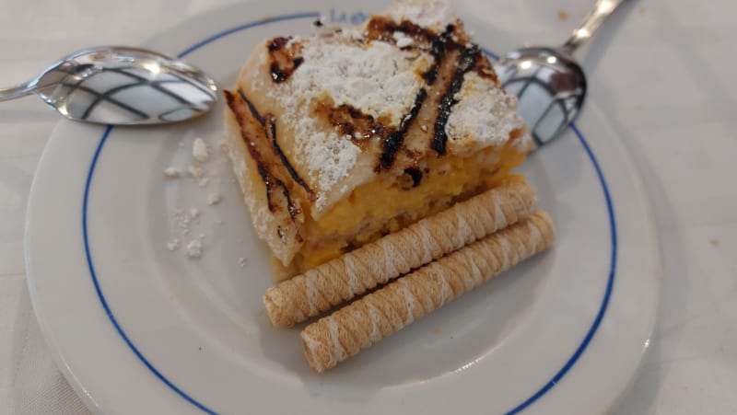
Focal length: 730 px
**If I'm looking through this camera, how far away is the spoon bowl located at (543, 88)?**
Approximately 0.304m

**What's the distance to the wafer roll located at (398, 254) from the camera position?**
Approximately 0.246m

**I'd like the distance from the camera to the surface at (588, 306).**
Approximately 0.244m

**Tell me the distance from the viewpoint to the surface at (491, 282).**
Approximately 0.261m

